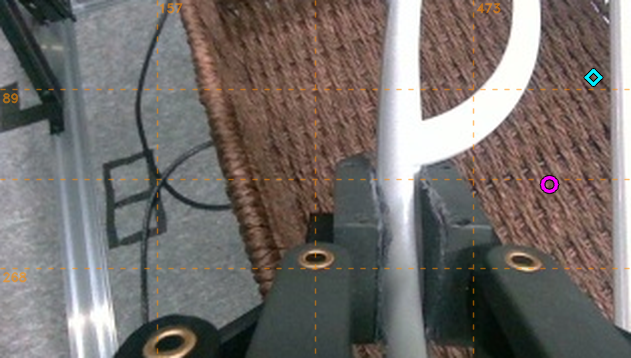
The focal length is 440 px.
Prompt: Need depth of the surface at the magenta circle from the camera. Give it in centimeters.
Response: 24.7 cm

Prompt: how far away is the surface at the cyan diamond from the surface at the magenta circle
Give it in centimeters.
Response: 8.3 cm

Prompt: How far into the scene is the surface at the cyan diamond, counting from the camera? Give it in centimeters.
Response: 26.6 cm

